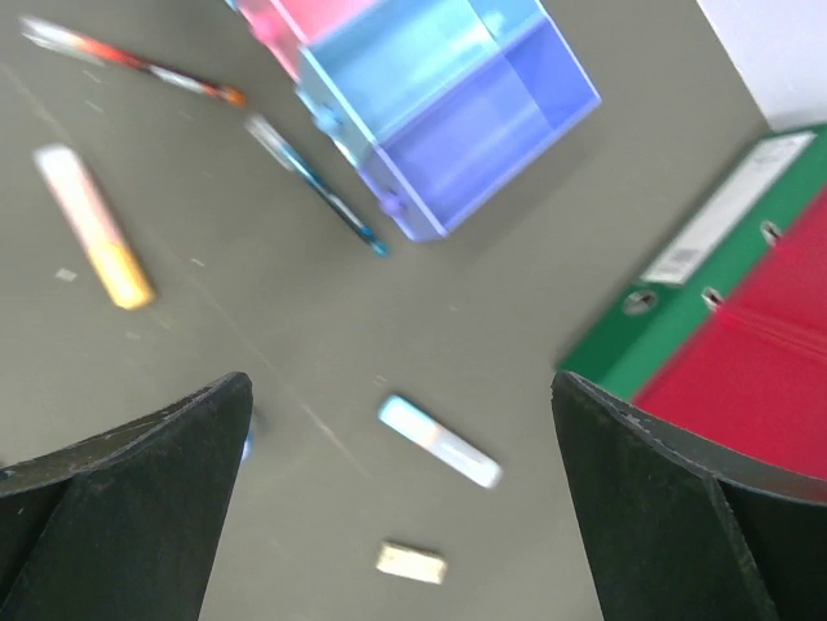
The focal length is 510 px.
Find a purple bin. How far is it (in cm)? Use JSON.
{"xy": [467, 145], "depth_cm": 42.6}
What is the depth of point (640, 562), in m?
0.094
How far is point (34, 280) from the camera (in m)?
0.358
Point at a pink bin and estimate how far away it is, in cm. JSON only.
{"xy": [286, 25], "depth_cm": 32.3}
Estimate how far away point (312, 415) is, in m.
0.406
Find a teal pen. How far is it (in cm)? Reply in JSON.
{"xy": [256, 123], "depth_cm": 38.8}
